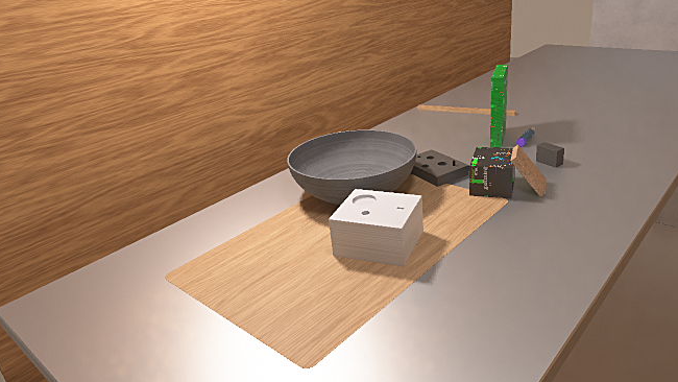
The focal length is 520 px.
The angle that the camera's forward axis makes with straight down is 64 degrees.
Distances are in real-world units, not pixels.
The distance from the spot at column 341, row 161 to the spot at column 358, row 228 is 13 in.
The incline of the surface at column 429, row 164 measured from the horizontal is 2 degrees.
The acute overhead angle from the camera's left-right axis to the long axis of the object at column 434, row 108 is 29 degrees.
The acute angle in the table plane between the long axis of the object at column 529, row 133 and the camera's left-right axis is 55 degrees.
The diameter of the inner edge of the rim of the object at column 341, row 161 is 9 in.
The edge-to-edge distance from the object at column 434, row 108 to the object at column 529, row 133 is 5 in.
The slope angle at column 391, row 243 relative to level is 90 degrees.
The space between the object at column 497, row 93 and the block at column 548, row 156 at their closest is 4 in.
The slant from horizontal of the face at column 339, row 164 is 43 degrees.
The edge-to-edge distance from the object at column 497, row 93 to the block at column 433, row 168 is 5 in.
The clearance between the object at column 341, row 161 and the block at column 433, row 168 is 1 in.
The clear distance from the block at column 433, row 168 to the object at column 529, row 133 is 7 in.
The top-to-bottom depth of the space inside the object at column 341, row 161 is 3 in.
